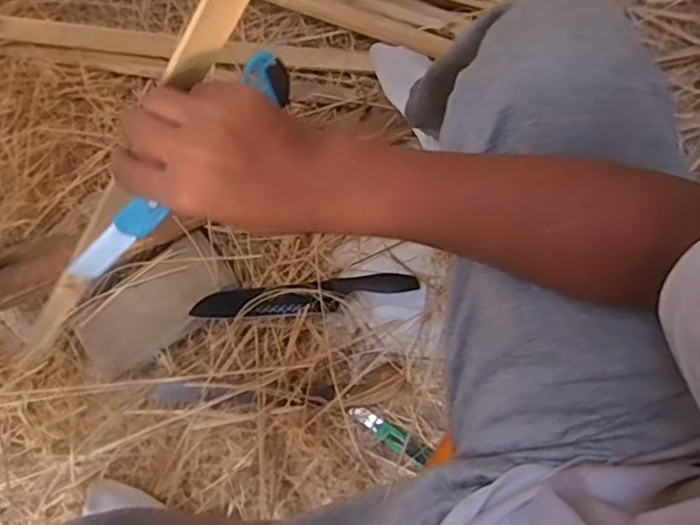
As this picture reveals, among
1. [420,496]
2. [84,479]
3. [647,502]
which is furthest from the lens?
[84,479]

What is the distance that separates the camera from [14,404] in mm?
775

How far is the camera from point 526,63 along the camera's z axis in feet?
1.305

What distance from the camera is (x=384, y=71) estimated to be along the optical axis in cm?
85.3

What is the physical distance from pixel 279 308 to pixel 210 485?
235 millimetres

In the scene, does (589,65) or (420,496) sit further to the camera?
(420,496)

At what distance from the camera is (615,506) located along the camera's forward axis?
0.370m

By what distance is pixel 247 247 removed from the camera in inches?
32.26

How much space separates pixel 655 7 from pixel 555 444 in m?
0.757

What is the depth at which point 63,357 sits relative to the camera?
0.812 metres

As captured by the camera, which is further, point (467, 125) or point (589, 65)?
point (467, 125)

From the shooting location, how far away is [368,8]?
89.4cm

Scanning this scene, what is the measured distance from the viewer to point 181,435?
786 millimetres

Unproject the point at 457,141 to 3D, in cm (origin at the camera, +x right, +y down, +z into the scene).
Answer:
(8.6, -9.7, 48.7)

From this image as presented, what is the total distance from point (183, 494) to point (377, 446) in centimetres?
25.0

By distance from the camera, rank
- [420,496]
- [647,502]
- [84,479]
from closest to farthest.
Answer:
[647,502], [420,496], [84,479]

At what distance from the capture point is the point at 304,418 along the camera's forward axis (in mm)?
782

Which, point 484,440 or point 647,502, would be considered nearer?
point 647,502

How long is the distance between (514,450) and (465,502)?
0.182ft

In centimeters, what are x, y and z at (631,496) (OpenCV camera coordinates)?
(17.3, 14.4, 37.9)

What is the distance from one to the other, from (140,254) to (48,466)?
0.955ft

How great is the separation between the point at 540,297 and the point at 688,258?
0.108 metres

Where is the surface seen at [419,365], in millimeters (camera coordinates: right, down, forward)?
(92, 136, 811)
